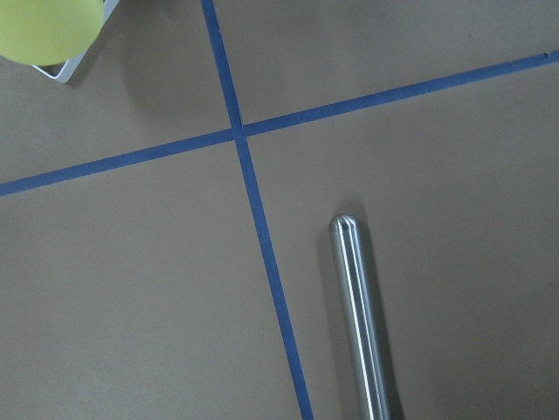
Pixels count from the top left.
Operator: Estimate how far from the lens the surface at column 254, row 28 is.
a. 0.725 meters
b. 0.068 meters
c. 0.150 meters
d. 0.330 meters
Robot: d. 0.330 meters
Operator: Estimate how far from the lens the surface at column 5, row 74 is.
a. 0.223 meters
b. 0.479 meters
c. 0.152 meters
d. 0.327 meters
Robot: d. 0.327 meters
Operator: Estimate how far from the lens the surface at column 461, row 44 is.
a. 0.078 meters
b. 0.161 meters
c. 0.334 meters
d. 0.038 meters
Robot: c. 0.334 meters
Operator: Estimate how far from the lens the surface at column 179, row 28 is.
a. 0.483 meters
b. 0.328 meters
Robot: b. 0.328 meters
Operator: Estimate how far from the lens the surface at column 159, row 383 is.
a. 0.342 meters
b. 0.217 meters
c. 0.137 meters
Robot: a. 0.342 meters
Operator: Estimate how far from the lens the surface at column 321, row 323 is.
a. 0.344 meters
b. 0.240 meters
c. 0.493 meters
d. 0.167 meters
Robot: a. 0.344 meters
